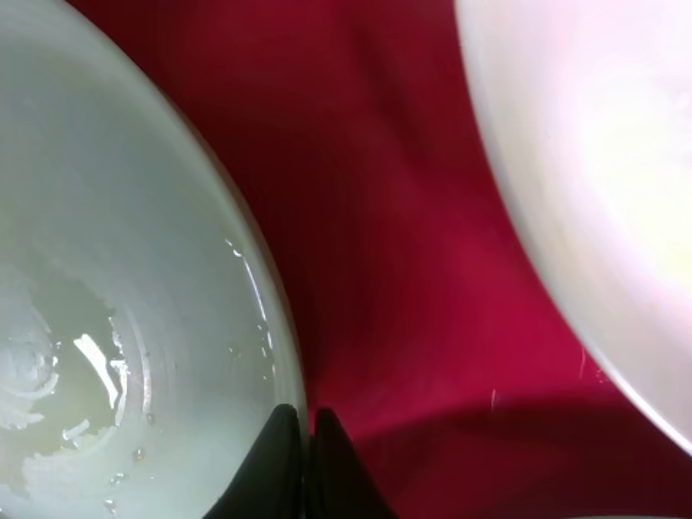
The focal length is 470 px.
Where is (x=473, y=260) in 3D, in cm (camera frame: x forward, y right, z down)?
(8.9, 2.3, 0.0)

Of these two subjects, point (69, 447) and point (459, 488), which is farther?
point (69, 447)

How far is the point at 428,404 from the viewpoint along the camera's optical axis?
99 mm

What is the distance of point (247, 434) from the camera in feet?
0.36

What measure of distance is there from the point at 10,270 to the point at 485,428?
119 millimetres

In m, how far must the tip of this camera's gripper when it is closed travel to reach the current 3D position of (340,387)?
0.01

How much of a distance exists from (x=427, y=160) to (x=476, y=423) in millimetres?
54

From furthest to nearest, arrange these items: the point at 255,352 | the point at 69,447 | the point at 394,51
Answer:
the point at 69,447
the point at 255,352
the point at 394,51

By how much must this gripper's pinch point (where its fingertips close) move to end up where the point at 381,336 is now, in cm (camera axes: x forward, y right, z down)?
(0.3, 1.6, -1.9)

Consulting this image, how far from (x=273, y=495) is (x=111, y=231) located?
7.1 centimetres

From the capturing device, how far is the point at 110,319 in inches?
4.29

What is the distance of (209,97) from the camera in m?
0.09

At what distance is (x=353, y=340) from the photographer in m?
0.10

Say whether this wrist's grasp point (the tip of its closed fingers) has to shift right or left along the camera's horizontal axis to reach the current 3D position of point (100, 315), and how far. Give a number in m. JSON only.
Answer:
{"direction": "left", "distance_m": 0.051}

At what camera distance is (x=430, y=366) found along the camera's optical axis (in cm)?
9.7

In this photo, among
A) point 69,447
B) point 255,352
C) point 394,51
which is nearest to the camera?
point 394,51

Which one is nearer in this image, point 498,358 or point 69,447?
point 498,358

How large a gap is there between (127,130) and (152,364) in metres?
0.06

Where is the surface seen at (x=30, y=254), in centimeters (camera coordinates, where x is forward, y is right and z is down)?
(10.9, -7.8, -0.1)

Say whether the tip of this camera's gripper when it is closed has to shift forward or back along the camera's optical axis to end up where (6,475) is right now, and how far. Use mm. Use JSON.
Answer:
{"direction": "forward", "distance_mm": 41}

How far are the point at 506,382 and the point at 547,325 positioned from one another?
1.4cm

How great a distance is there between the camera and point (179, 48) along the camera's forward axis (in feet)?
0.29

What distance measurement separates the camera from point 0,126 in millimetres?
100

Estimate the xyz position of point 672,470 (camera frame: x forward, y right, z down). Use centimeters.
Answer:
(9.2, 6.0, 3.9)

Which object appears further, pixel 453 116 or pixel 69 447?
pixel 69 447

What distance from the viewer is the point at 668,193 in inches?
2.68

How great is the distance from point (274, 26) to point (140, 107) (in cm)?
3.2
